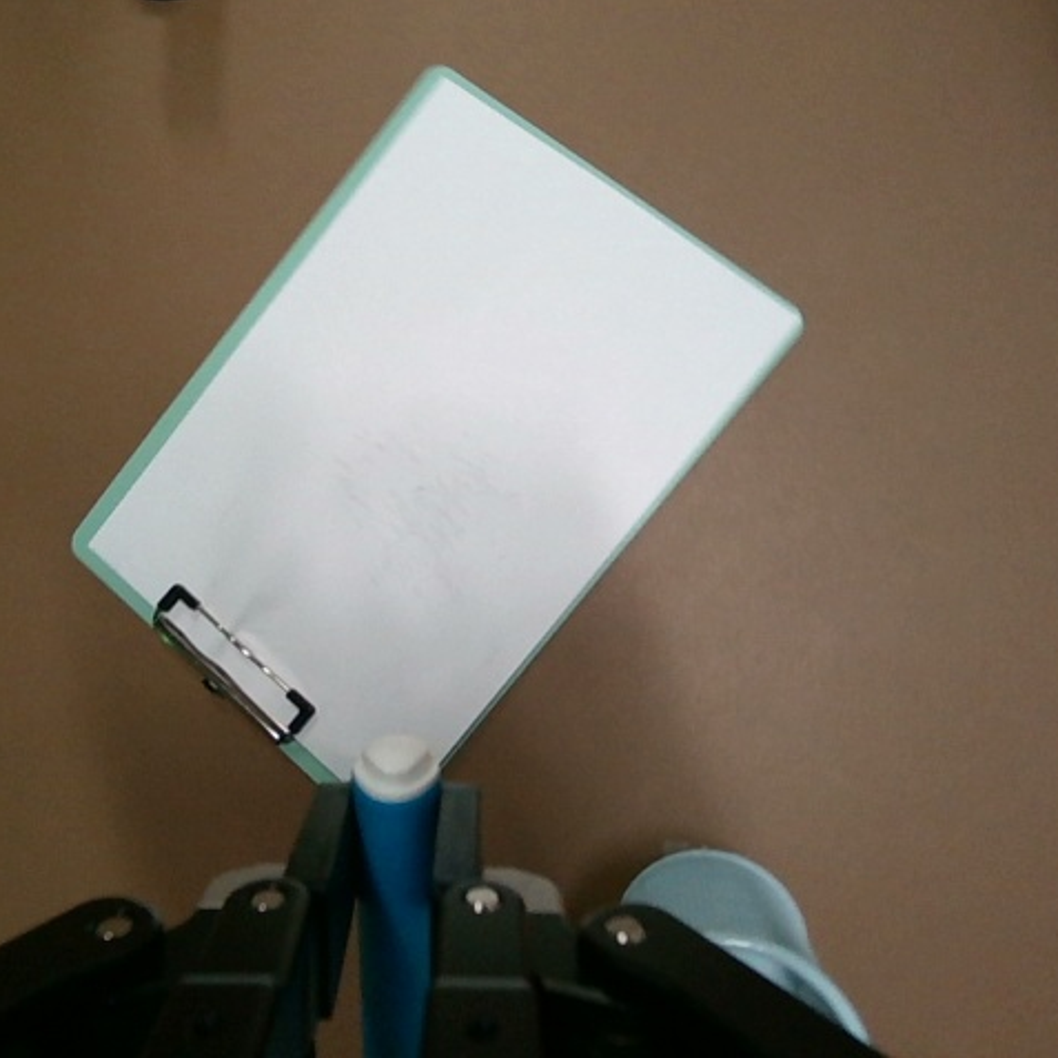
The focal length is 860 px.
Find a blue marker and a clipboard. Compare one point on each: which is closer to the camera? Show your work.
Blue marker: pixel (395, 770), depth ≈ 15.3 cm
Clipboard: pixel (484, 364), depth ≈ 40.8 cm
Comparison: 15.3 < 40.8
Closer: blue marker
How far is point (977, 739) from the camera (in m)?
0.359
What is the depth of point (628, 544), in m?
0.392
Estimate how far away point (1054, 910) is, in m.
0.349
